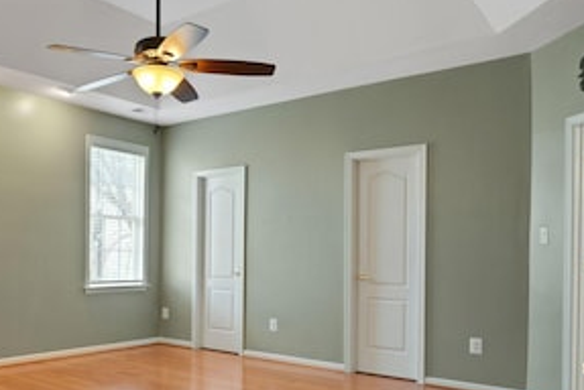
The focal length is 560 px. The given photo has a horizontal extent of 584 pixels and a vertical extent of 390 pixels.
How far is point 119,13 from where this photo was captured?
4703mm

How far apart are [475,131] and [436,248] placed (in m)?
1.09

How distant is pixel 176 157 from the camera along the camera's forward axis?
7.30 m

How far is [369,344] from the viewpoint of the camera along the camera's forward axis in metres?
5.95

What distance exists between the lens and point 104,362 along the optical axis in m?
5.65

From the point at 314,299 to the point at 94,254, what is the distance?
2.57 meters

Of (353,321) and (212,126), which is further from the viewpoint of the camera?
(212,126)

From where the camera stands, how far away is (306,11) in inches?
193

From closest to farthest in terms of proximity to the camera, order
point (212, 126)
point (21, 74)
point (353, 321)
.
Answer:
point (21, 74) < point (353, 321) < point (212, 126)

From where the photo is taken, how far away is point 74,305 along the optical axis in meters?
5.94

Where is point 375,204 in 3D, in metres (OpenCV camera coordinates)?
(0.77, 0.12, 6.12)

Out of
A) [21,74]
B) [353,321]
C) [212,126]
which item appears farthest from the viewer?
[212,126]

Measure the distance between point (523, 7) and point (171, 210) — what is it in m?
4.34

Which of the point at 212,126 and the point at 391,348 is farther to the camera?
the point at 212,126

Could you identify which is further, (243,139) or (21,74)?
(243,139)

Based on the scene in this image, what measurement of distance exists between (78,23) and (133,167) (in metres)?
2.71

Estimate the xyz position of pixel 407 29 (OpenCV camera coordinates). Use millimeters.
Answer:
(831, -1279, 5002)

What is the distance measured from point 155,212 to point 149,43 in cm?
444

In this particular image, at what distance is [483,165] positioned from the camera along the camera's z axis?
5.60m

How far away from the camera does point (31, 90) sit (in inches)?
219

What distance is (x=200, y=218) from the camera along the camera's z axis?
709cm

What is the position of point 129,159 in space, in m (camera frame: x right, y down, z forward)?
(-2.07, -0.46, 6.98)

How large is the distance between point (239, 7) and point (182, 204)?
3.01 metres
